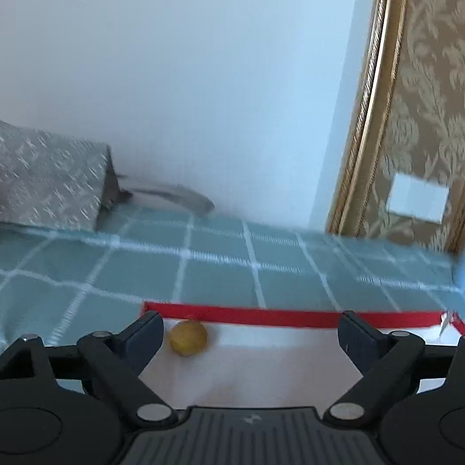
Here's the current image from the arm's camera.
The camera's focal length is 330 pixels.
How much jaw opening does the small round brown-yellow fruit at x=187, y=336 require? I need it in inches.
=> Something like 1.1in.
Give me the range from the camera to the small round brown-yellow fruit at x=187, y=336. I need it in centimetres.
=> Around 23.5cm.
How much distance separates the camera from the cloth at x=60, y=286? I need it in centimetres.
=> About 28.1cm from the camera.
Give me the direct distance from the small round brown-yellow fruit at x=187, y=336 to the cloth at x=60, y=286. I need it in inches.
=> That's roughly 5.9in.
